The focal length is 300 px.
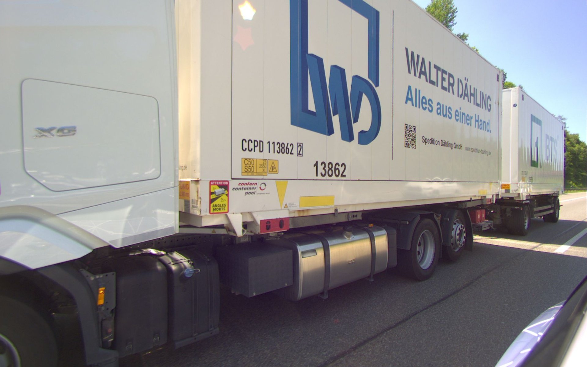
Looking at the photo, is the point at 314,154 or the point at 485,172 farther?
the point at 485,172

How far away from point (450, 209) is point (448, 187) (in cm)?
70

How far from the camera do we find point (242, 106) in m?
2.54

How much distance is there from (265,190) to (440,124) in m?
3.56

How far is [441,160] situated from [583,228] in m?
9.37

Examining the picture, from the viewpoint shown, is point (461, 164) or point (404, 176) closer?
point (404, 176)

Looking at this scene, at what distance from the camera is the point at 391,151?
156 inches

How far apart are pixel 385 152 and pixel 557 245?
255 inches

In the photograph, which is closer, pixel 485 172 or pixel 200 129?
pixel 200 129

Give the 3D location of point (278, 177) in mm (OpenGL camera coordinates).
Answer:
(-104, 21, -2734)

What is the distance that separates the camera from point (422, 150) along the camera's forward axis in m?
4.49

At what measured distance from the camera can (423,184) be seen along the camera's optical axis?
4522 millimetres

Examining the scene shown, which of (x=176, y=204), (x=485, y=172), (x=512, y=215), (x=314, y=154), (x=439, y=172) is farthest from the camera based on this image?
(x=512, y=215)

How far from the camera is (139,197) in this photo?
2.03m

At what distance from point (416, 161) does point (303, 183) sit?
2233 millimetres

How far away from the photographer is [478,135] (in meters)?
6.01

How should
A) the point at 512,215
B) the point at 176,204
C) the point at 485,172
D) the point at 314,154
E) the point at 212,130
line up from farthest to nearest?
the point at 512,215 → the point at 485,172 → the point at 314,154 → the point at 212,130 → the point at 176,204

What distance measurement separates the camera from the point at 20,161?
5.42 ft

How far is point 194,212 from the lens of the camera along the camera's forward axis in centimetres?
306

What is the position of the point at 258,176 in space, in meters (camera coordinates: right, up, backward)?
(-0.27, 0.03, -2.62)

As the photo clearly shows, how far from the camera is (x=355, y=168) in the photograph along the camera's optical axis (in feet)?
10.9

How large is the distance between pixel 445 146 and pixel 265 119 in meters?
3.64

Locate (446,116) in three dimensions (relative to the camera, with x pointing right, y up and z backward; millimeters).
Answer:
(2601, 1012, -5037)
